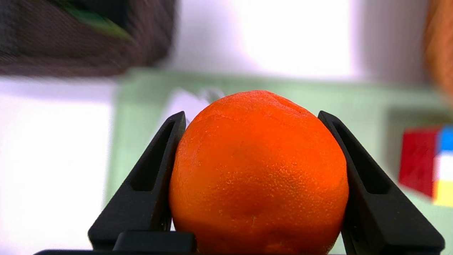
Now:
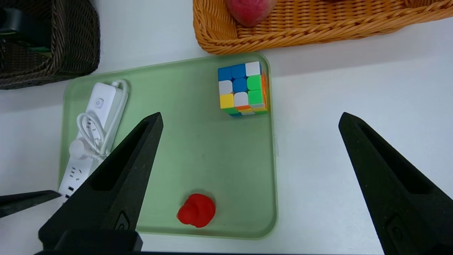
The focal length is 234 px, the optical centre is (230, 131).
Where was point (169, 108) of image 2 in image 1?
hidden
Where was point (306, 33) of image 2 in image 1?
out of view
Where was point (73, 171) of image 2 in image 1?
hidden
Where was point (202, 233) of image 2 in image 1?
out of view
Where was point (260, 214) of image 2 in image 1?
out of view
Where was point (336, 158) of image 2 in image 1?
out of view
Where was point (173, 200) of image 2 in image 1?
out of view
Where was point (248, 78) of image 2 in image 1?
out of view
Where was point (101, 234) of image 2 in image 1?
on the gripper
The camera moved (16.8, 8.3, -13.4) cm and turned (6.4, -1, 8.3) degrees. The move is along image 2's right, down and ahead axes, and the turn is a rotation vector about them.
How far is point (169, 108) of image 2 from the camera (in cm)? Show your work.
Same point in image 1: hidden, so can't triangulate
Depth ~ 38.5 cm
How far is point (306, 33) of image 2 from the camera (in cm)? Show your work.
Same point in image 1: out of view, so can't triangulate
Depth ~ 25.4 cm
